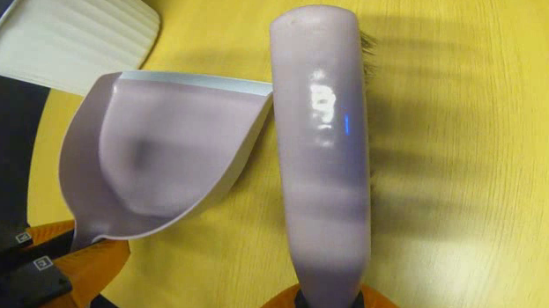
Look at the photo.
**From the camera's point of view, is the point at (332, 227) or the point at (464, 4) farther away?**
the point at (464, 4)

**From the camera's point of view, is the point at (442, 63) or the point at (220, 307) farther away?**
the point at (220, 307)

**From the camera's point of view, is the point at (468, 177) or the point at (402, 10) farther away?**
the point at (402, 10)

**Find the distance between the point at (454, 126) and the camera.**
approx. 17.5 centimetres

**distance from the point at (332, 227) to the point at (442, 63)?**
approx. 18.3 centimetres

**Report the point-to-point distance between the point at (468, 177) and the point at (454, 126).**
approx. 4.4 centimetres

